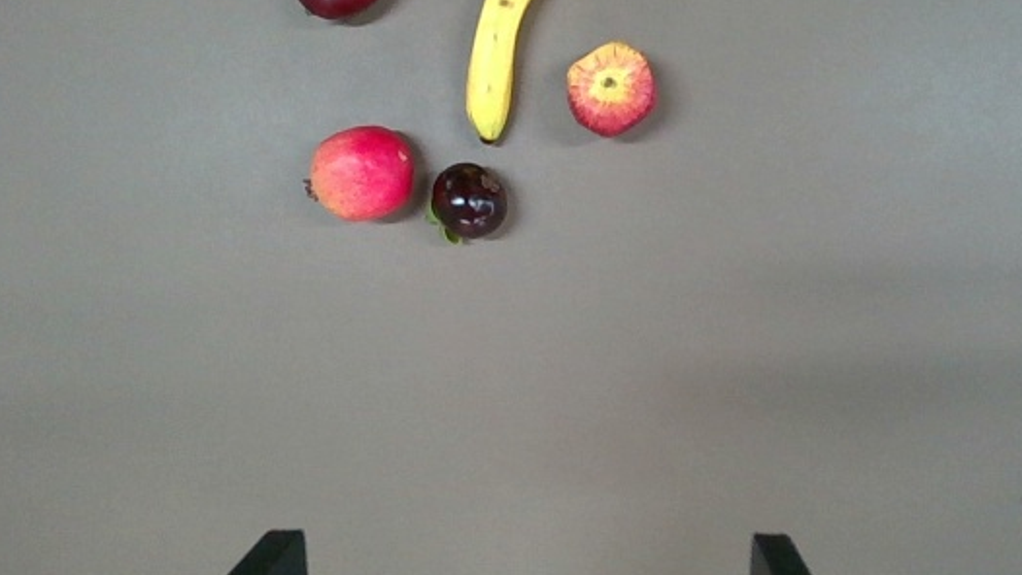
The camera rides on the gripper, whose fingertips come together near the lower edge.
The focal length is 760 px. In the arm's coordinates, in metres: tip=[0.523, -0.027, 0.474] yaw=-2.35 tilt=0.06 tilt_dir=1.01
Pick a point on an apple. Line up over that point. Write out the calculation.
Apple: at (613, 88)
Where the gripper would land: (599, 302)
Offset right in the picture ≈ 0.014 m
Offset up in the picture ≈ 0.169 m
Picture right, in the arm's axes = (cos(yaw), sin(yaw)) = (cos(-2.35), sin(-2.35)) = (-0.703, -0.711)
Picture up, in the arm's axes = (-sin(yaw), cos(yaw)) = (0.711, -0.703)
Move = offset right × picture right + offset up × picture up = 0.014 × (-0.703, -0.711) + 0.169 × (0.711, -0.703) = (0.110, -0.129) m
Target = tip + move = (0.523, -0.027) + (0.110, -0.129) = (0.633, -0.156) m
Length of the move = √(0.110² + (-0.129)²) = 0.170 m
Lined up to begin with (within 0.02 m)? 0.170 ≥ 0.02, so no
